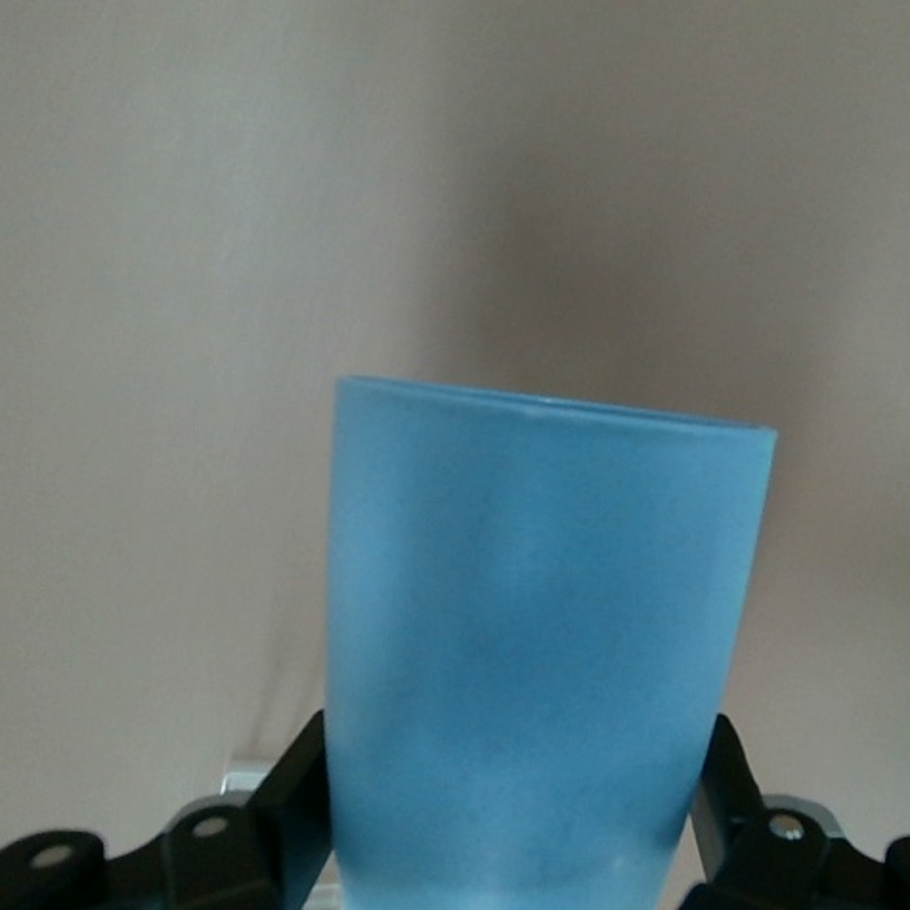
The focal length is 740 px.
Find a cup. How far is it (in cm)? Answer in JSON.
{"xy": [543, 555], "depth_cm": 9.6}
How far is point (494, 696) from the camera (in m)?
0.102
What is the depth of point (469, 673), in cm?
10.1
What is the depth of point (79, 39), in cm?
34.8
